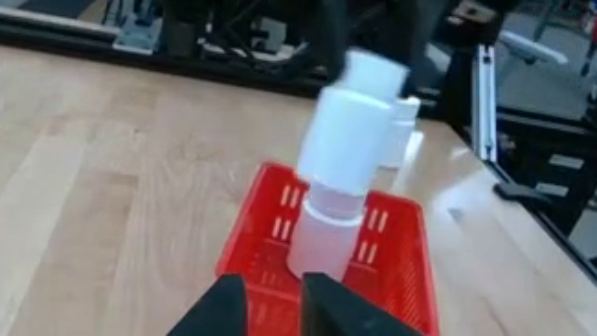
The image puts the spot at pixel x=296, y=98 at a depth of 28.9 inches.
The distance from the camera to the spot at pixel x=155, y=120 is 22.5 inches.
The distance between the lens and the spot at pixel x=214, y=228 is 16.5 inches.
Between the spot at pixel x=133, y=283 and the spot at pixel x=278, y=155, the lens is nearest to the spot at pixel x=133, y=283.
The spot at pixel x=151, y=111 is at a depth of 23.1 inches.
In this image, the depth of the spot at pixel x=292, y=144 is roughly 23.7 inches.
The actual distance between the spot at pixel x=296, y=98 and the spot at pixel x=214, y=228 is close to 13.5 inches.
